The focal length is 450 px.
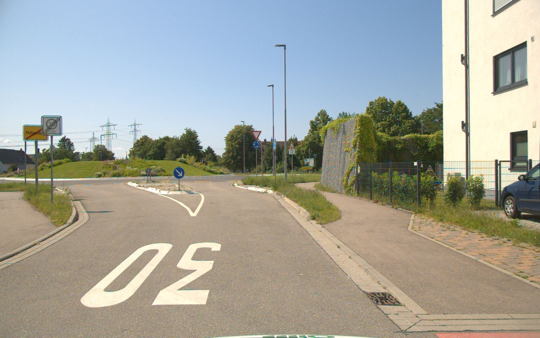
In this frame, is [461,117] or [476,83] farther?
[461,117]

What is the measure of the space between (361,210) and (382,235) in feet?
15.3

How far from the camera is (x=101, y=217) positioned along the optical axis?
14.1 m

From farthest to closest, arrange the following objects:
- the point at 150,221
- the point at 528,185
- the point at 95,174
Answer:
the point at 95,174 > the point at 150,221 > the point at 528,185

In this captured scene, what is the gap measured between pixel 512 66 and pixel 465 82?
11.6 feet

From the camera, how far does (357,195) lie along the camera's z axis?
68.7 ft

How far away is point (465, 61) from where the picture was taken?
19862 mm

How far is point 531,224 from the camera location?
10.6 metres

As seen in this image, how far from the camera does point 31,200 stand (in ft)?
62.7

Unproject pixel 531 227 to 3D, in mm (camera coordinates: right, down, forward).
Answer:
(5263, 1187, 9298)

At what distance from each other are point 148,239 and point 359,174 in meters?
13.0

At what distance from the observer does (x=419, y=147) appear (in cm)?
4126

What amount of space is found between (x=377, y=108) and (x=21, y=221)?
65861 millimetres

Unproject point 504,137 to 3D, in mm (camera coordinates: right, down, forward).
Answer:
(8499, -1022, 16786)

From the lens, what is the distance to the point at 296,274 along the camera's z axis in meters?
6.51

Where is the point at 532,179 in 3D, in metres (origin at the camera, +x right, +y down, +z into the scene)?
(6.34, 0.31, 11.14)

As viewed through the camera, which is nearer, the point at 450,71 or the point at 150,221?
the point at 150,221

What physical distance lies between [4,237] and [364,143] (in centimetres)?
1590

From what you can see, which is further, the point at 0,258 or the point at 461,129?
the point at 461,129

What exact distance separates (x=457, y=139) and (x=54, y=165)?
42.3 metres

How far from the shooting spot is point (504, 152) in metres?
16.8

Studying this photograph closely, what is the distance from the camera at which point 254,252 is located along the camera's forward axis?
26.8ft

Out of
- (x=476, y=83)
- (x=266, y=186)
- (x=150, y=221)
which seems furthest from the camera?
(x=266, y=186)
